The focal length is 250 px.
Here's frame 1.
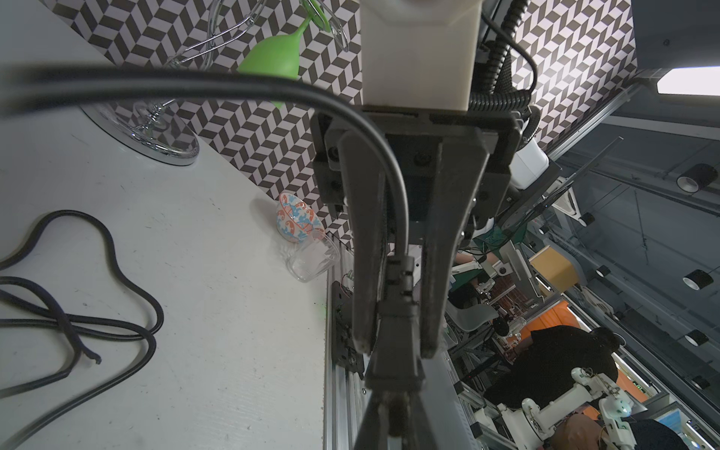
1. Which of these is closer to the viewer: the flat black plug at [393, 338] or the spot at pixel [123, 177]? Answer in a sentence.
Looking at the flat black plug at [393, 338] and the spot at pixel [123, 177], the camera sits closer to the flat black plug at [393, 338].
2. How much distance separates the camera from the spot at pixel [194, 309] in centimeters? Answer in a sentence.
The spot at pixel [194, 309] is at a depth of 28.5 centimetres.
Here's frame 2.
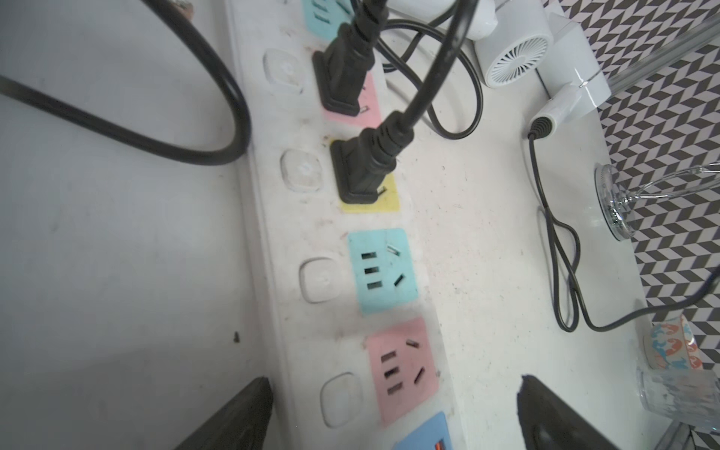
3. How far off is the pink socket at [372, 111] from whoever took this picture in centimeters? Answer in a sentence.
From the look of it, the pink socket at [372, 111] is 14.2 centimetres from the camera.
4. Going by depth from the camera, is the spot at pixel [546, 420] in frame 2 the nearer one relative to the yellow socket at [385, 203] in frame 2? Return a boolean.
true
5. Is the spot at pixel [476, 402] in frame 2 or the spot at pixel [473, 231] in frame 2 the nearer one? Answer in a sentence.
Of the spot at pixel [476, 402] in frame 2 and the spot at pixel [473, 231] in frame 2, the shallower in depth is the spot at pixel [476, 402] in frame 2.
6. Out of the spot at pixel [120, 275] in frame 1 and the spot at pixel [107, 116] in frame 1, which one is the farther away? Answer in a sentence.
Of the spot at pixel [120, 275] in frame 1 and the spot at pixel [107, 116] in frame 1, the more remote from the camera is the spot at pixel [107, 116] in frame 1.
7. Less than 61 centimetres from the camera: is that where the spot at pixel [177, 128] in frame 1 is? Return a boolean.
true
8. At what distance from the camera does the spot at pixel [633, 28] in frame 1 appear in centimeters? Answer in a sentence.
The depth of the spot at pixel [633, 28] in frame 1 is 60.4 centimetres.
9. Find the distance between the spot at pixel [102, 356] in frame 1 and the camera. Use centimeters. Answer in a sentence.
The camera's distance to the spot at pixel [102, 356] in frame 1 comes out to 20.2 centimetres.
